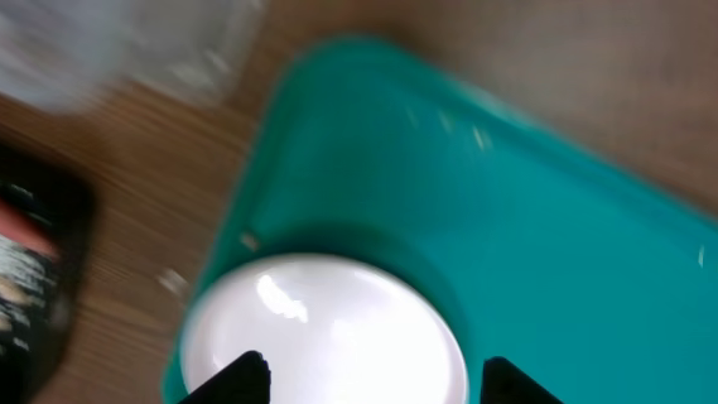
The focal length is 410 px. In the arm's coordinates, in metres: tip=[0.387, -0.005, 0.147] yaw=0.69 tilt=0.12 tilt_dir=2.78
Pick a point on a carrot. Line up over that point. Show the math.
Carrot: pixel (3, 215)
Spot straight below the gripper: (391, 195)
Gap right in the picture ≈ -0.239 m
Gap up in the picture ≈ -0.016 m
Picture right, in the arm's axes = (cos(yaw), sin(yaw)) = (cos(0.69), sin(0.69)) = (0.771, 0.637)
Picture up, in the arm's axes = (-sin(yaw), cos(yaw)) = (-0.637, 0.771)
Move = gap right × picture right + gap up × picture up = -0.239 × (0.771, 0.637) + (-0.016) × (-0.637, 0.771) = (-0.174, -0.165) m
New position = tip + move = (0.387, -0.005) + (-0.174, -0.165) = (0.213, -0.170) m
Length of the move = √((-0.174)² + (-0.165)²) = 0.240 m
Lined up already (within 0.02 m)? 0.240 ≥ 0.02, so no
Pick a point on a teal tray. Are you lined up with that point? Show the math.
Teal tray: pixel (577, 215)
Spot straight below the gripper: (391, 195)
Gap right in the picture ≈ 0.107 m
Gap up in the picture ≈ -0.008 m
Picture right, in the arm's axes = (cos(yaw), sin(yaw)) = (cos(0.69), sin(0.69)) = (0.771, 0.637)
Picture up, in the arm's axes = (-sin(yaw), cos(yaw)) = (-0.637, 0.771)
Move = gap right × picture right + gap up × picture up = 0.107 × (0.771, 0.637) + (-0.008) × (-0.637, 0.771) = (0.088, 0.062) m
New position = tip + move = (0.387, -0.005) + (0.088, 0.062) = (0.475, 0.057) m
Length of the move = √(0.088² + 0.062²) = 0.108 m
Lined up (within 0.02 m)? 0.108 ≥ 0.02, so no
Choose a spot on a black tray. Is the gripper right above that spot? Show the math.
Black tray: pixel (22, 317)
Spot straight below the gripper: (391, 195)
Gap right in the picture ≈ -0.263 m
Gap up in the picture ≈ -0.098 m
Picture right, in the arm's axes = (cos(yaw), sin(yaw)) = (cos(0.69), sin(0.69)) = (0.771, 0.637)
Picture up, in the arm's axes = (-sin(yaw), cos(yaw)) = (-0.637, 0.771)
Move = gap right × picture right + gap up × picture up = -0.263 × (0.771, 0.637) + (-0.098) × (-0.637, 0.771) = (-0.140, -0.243) m
New position = tip + move = (0.387, -0.005) + (-0.140, -0.243) = (0.247, -0.248) m
Length of the move = √((-0.140)² + (-0.243)²) = 0.280 m
Lined up (within 0.02 m)? 0.280 ≥ 0.02, so no
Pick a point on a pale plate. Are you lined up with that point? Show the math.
Pale plate: pixel (326, 354)
Spot straight below the gripper: (391, 195)
Gap right in the picture ≈ -0.042 m
Gap up in the picture ≈ -0.111 m
Picture right, in the arm's axes = (cos(yaw), sin(yaw)) = (cos(0.69), sin(0.69)) = (0.771, 0.637)
Picture up, in the arm's axes = (-sin(yaw), cos(yaw)) = (-0.637, 0.771)
Move = gap right × picture right + gap up × picture up = -0.042 × (0.771, 0.637) + (-0.111) × (-0.637, 0.771) = (0.038, -0.112) m
New position = tip + move = (0.387, -0.005) + (0.038, -0.112) = (0.425, -0.117) m
Length of the move = √(0.038² + (-0.112)²) = 0.118 m
Lined up (within 0.02 m)? 0.118 ≥ 0.02, so no
